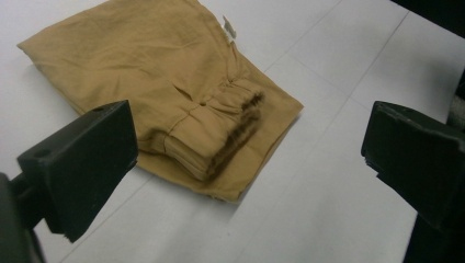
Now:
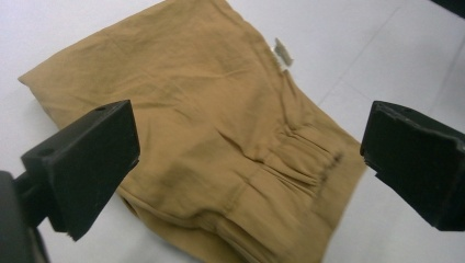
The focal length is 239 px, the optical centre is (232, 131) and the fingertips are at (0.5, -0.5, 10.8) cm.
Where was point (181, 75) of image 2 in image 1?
[147, 45]
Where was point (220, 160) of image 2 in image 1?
[171, 101]
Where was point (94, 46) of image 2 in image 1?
[77, 23]
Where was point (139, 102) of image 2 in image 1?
[112, 64]
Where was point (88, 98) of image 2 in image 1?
[71, 60]
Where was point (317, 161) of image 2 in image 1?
[240, 96]
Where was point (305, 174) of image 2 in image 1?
[231, 106]
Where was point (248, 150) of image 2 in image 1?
[196, 98]
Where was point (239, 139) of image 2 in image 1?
[189, 90]
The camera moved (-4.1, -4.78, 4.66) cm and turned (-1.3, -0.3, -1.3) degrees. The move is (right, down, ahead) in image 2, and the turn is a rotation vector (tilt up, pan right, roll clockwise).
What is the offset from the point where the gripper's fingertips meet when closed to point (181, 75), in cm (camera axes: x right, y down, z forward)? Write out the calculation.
In image 1: (147, 45)
Lens distortion: small
Without the rotation = (147, 45) rotated by (1.3, 0.3, 1.3) degrees = (150, 37)
Shift in y = 37 - 75 = -38 px
Pixels from centre = 37 - 131 = -94 px
Depth = (focal length * move down - pixels from centre * move ahead) / shift = (239 * (-4.78) - (-94) * 4.66) / (-38) = (-1142.42 - (-438.04)) / (-38) = -704.38 / (-38) = 18.5 cm
Right of the camera = (x - centre x) * depth / focal length = (181 - 232) * 18.5 / 239 = -3.9 cm
Down from the camera = (y - centre y) * depth / focal length = (75 - 131) * 18.5 / 239 = -4.3 cm
From the fingertips = (right, down, depth) - fingertips = (-3.9, -4.3, 18.5) - (0.5, -0.5, 10.8) = (-4.4, -3.8, 7.7) cm
Between the fingers? no
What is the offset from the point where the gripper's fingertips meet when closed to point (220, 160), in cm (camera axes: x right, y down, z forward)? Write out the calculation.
In image 1: (171, 101)
Lens distortion: small
Without the rotation = (171, 101) rotated by (1.3, 0.3, 1.3) degrees = (173, 94)
Shift in y = 94 - 160 = -66 px
Pixels from centre = 94 - 131 = -37 px
Depth = (focal length * move down - pixels from centre * move ahead) / shift = (239 * (-4.78) - (-37) * 4.66) / (-66) = (-1142.42 - (-172.42)) / (-66) = -970 / (-66) = 14.7 cm
Right of the camera = (x - centre x) * depth / focal length = (220 - 232) * 14.7 / 239 = -0.7 cm
Down from the camera = (y - centre y) * depth / focal length = (160 - 131) * 14.7 / 239 = 1.8 cm
From the fingertips = (right, down, depth) - fingertips = (-0.7, 1.8, 14.7) - (0.5, -0.5, 10.8) = (-1.2, 2.3, 3.9) cm
Between the fingers? no
